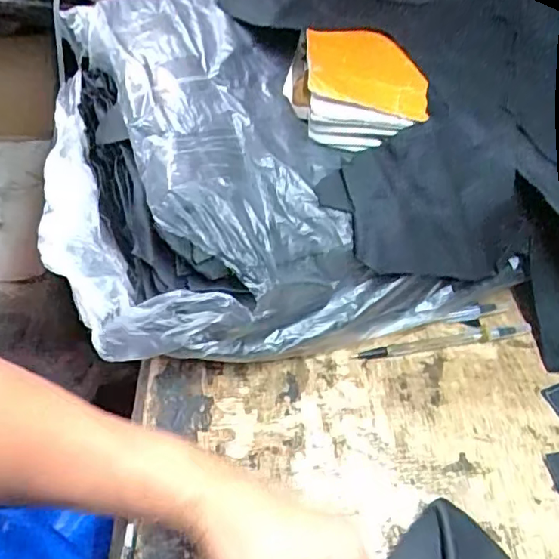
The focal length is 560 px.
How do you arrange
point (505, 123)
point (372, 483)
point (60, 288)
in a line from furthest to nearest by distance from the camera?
point (60, 288), point (505, 123), point (372, 483)

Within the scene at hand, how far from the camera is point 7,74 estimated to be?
102.9 cm

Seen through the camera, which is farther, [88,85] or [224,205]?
[88,85]

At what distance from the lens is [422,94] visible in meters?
0.430

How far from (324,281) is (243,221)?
0.257 feet

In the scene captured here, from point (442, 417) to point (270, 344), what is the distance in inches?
5.47

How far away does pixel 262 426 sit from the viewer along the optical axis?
397 mm

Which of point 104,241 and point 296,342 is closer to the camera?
point 296,342

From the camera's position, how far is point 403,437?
1.319ft

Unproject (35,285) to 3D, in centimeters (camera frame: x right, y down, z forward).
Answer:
(-46.5, 1.2, 106.9)

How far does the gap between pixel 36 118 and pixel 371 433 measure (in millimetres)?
992

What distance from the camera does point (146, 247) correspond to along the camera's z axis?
1.323 ft

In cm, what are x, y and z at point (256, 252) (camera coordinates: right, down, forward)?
(-1.6, -1.8, 38.4)

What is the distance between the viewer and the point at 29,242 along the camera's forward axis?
1.051 meters

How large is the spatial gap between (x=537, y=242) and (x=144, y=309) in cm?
31.4

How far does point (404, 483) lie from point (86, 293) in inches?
10.36

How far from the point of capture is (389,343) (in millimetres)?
448

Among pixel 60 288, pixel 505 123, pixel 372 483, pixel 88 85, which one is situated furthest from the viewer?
pixel 60 288

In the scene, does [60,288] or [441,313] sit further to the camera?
[60,288]

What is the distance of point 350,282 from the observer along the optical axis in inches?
16.69

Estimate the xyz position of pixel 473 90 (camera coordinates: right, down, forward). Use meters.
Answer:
(0.155, -0.152, 0.449)

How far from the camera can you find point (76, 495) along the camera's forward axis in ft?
0.903

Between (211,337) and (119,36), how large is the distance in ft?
1.004
